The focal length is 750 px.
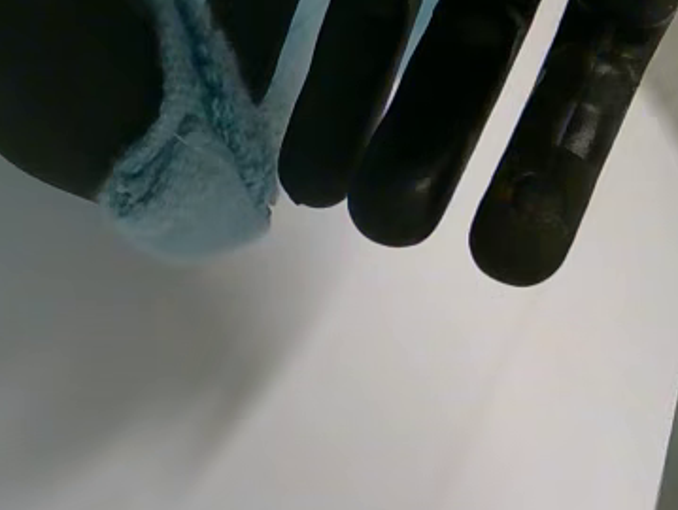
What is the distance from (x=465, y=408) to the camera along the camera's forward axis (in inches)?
12.50

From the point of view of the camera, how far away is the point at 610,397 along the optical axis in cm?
41.4

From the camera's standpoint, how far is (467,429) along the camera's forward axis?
31.4 cm

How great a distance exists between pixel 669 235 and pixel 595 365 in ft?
0.675

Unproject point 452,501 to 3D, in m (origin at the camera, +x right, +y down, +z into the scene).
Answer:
(0.044, 0.096, 0.293)

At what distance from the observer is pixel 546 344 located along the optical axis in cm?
38.3

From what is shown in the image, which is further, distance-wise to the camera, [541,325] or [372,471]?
[541,325]

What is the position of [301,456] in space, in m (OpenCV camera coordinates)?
(-0.013, 0.067, 0.247)

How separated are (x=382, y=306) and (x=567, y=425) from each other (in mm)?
132

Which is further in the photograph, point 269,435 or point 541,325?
point 541,325

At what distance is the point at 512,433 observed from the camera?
0.337 metres

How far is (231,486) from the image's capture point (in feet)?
0.740

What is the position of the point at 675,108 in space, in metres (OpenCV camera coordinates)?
(0.292, -0.128, 0.669)

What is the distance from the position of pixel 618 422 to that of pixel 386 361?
0.182 metres

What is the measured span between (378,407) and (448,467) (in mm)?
42

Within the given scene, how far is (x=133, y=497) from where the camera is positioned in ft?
0.663

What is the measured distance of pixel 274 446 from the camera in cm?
24.1

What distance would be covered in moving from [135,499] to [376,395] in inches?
4.26

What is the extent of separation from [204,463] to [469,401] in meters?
0.138

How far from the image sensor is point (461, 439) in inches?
12.15
